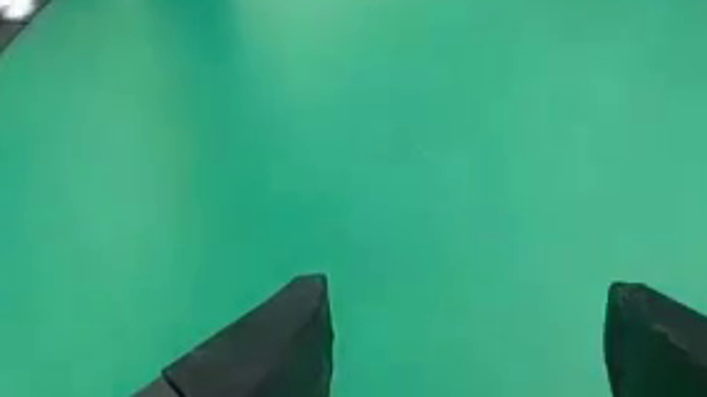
A string stretched from the spot at pixel (244, 207) to the spot at pixel (65, 112) would measure 7.6 cm.
In this photo, of the spot at pixel (542, 393) and the spot at pixel (529, 217), the one closer to the camera is the spot at pixel (542, 393).
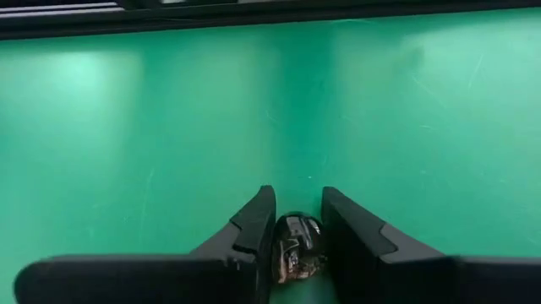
A string stretched from the spot at pixel (498, 278) to the spot at pixel (336, 185) would measure 7.5 cm.
In this photo, of the spot at pixel (498, 278) and the spot at pixel (185, 57), the one closer to the camera is the spot at pixel (498, 278).
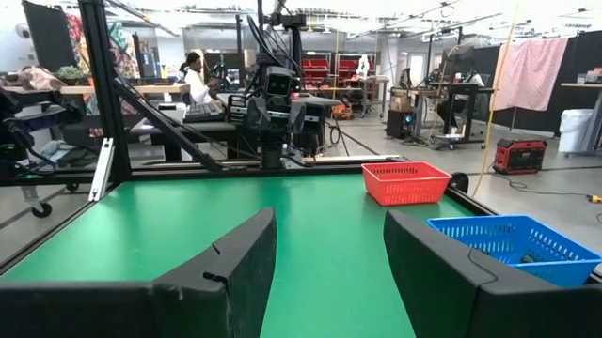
A string stretched from the spot at pixel (487, 219) to the spot at pixel (434, 31) would measure 487.4 cm.
In this photo, of the spot at pixel (270, 106) and the spot at pixel (487, 219), the one closer to the camera is the spot at pixel (487, 219).
